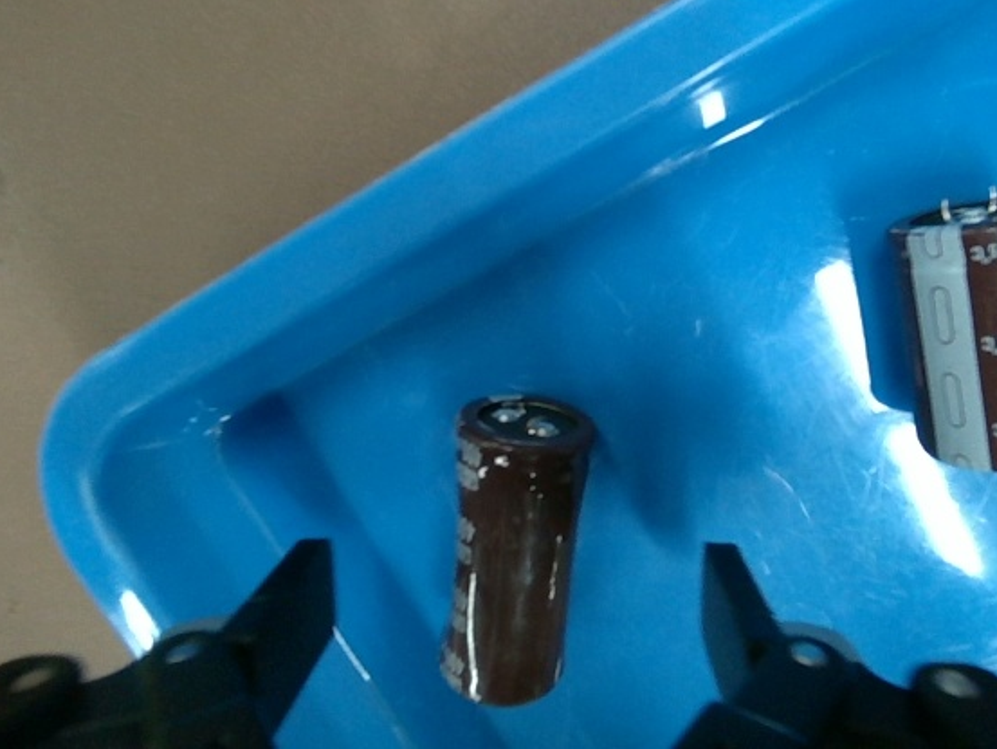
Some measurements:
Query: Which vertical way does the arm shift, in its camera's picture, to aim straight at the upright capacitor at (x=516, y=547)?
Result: up
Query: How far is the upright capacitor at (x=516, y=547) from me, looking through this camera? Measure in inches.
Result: 5.4
